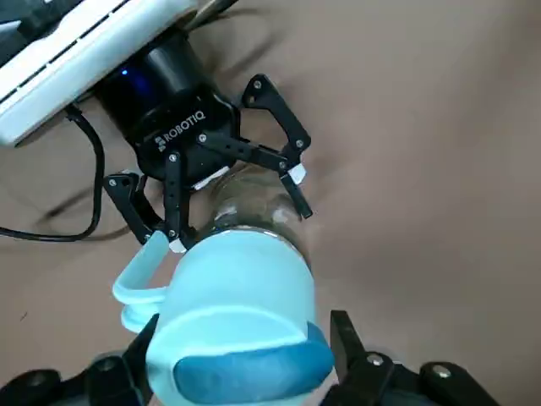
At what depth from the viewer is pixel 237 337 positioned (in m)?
0.106

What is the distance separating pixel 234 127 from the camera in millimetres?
233

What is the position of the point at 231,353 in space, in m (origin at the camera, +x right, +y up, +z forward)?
(-0.013, -0.048, 0.106)

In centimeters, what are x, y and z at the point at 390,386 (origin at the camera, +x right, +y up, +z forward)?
(3.3, -5.0, 9.0)

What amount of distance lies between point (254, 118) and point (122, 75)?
119 millimetres

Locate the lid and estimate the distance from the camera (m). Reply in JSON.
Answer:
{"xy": [232, 326], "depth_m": 0.105}

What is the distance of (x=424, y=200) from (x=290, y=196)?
0.146m

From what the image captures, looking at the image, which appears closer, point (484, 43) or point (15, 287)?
point (484, 43)

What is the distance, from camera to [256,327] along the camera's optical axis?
0.346 ft

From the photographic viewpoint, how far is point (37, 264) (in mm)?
314

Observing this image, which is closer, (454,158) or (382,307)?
(454,158)

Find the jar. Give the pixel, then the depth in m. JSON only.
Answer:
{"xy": [259, 207], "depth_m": 0.196}

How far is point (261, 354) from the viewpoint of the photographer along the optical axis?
10.7 centimetres

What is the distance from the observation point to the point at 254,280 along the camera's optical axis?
0.117m

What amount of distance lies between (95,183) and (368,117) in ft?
0.775

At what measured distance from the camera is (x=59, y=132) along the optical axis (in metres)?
0.292

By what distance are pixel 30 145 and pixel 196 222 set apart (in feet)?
0.539

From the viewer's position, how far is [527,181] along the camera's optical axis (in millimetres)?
309

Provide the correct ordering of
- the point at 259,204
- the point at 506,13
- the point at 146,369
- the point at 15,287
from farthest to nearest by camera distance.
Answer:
1. the point at 15,287
2. the point at 506,13
3. the point at 259,204
4. the point at 146,369
